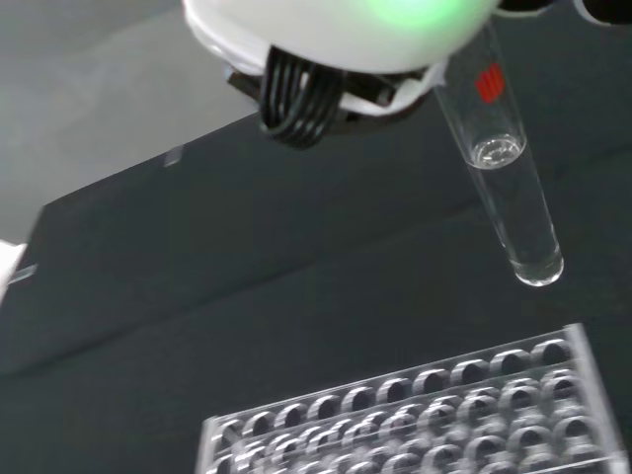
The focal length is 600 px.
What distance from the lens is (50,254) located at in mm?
810

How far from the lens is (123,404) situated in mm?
564

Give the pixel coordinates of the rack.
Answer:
(426, 415)

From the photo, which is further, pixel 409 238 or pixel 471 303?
pixel 409 238

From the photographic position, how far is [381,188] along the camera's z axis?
61.7 centimetres

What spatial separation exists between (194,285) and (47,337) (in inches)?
7.49

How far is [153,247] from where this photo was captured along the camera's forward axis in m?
0.718

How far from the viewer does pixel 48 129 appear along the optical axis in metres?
1.054

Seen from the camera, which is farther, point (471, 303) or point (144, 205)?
point (144, 205)

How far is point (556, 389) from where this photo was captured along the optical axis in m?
0.350

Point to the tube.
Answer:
(503,188)

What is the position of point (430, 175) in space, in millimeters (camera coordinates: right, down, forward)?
(110, -62, 598)

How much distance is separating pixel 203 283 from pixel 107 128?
1.670 ft

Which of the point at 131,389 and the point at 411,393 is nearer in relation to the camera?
the point at 411,393

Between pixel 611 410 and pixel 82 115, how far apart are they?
905mm

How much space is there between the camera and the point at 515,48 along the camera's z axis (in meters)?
0.678

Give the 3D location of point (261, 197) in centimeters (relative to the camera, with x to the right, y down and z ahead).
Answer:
(-6.6, -4.6, 69.4)

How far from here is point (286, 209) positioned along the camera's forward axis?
2.162 feet

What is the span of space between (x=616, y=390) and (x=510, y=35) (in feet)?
1.501
